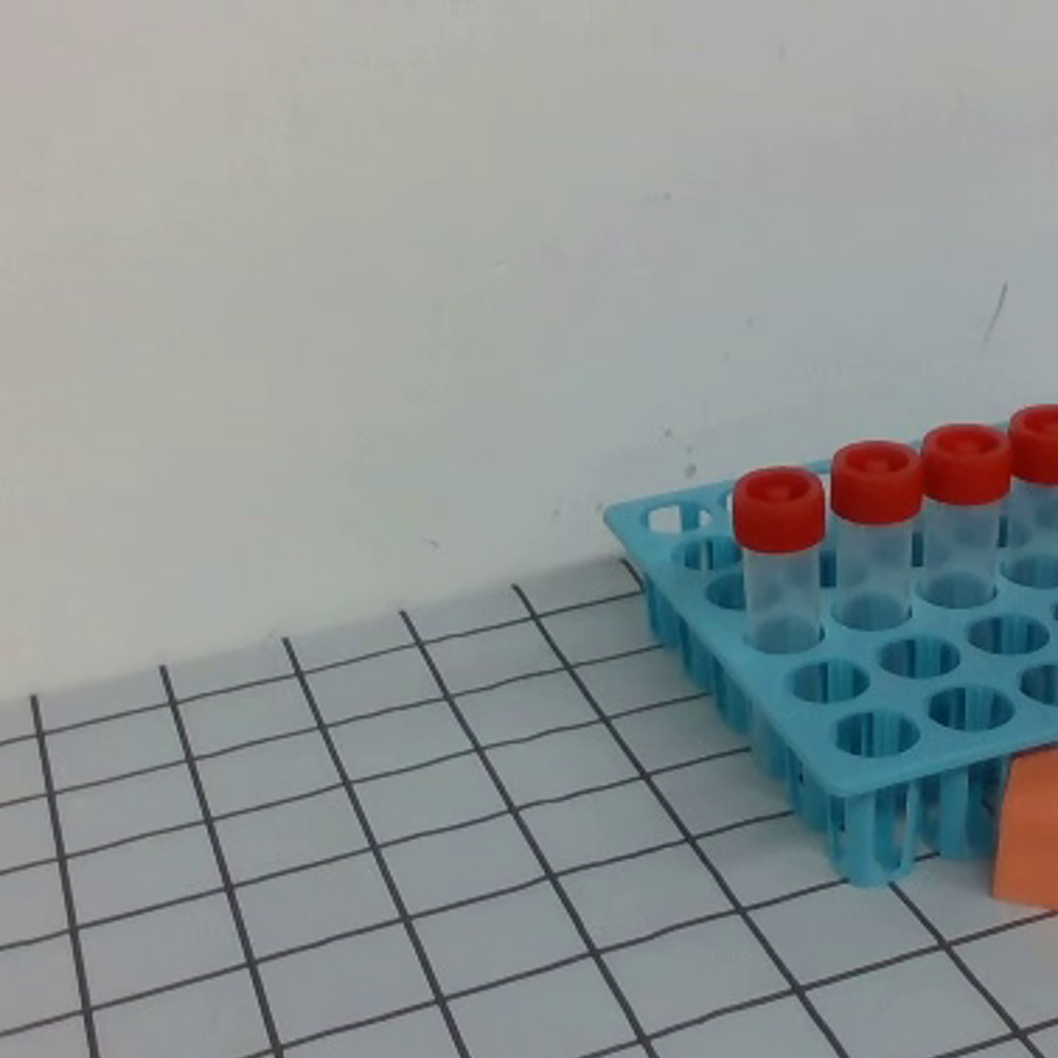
For someone standing behind the camera and looking the same way, is the test tube at (781, 512) to their right or left? -> Right
Which direction of camera yaw, right or left, would bring the test tube at (781, 512) closer to the middle of the image? -> Right
